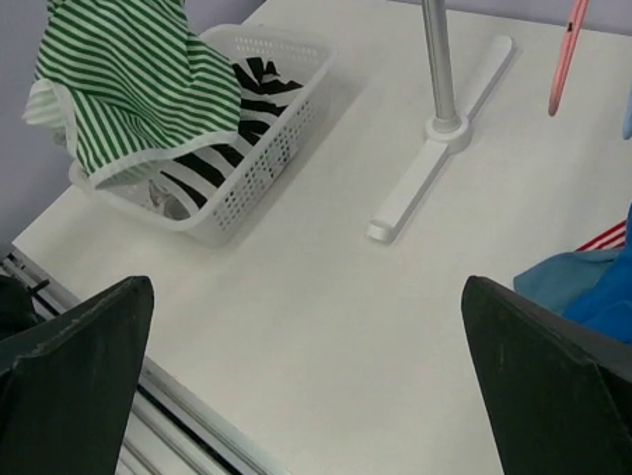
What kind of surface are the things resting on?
A flat, off-white tabletop
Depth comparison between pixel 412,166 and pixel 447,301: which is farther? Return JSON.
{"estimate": "pixel 412,166"}
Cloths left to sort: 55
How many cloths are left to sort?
55 cloths
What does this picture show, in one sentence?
A gripper's view of a pale surface with a basket of striped cloths, the base of a metal stand and some blue fabric at the right.
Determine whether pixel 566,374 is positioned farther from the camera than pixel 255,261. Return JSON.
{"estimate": false}
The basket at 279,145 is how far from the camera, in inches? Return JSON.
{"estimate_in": 28.3}
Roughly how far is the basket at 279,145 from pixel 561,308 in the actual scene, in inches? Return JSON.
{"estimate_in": 15.3}
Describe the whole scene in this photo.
A white plastic basket with striped cloths, one green and white and another black and white, sits at the upper left of a pale, flat surface. A metal pole on a long white base stands near the top, and blue fabric lies at the right edge. Two dark gripper fingers reach in from the lower left and lower right.
